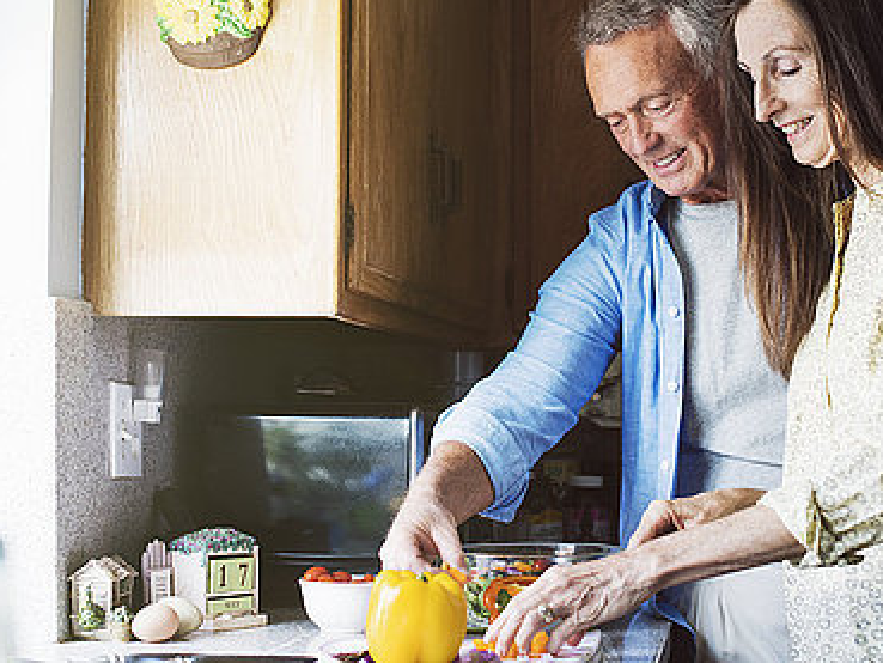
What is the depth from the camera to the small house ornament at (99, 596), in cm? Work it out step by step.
Opposite edges: (103, 556), (103, 633)
True size across the line of sight ≈ 8.7 cm
Size in pixels = 633 − 556 = 77 px
Focal length ≈ 1540 px
Depth = focal length × true size ÷ size in pixels = 1540 × 8.7 ÷ 77 = 174.0 cm
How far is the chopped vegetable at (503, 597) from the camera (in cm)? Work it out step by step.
Opposite edges: (489, 621), (536, 576)
True size across the line of sight ≈ 7.3 cm
Size in pixels = √((536 − 489)² + (621 − 576)²) = 65 px
Depth = focal length × true size ÷ size in pixels = 1540 × 7.3 ÷ 65 = 173.0 cm
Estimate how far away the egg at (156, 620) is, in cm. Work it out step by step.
Opposite edges: (130, 625), (182, 625)
True size across the line of sight ≈ 5.9 cm
Size in pixels = 182 − 130 = 52 px
Depth = focal length × true size ÷ size in pixels = 1540 × 5.9 ÷ 52 = 174.7 cm
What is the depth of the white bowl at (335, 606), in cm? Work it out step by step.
Opposite edges: (299, 584), (373, 584)
True size across the line of sight ≈ 8.4 cm
Size in pixels = 373 − 299 = 74 px
Depth = focal length × true size ÷ size in pixels = 1540 × 8.4 ÷ 74 = 174.8 cm
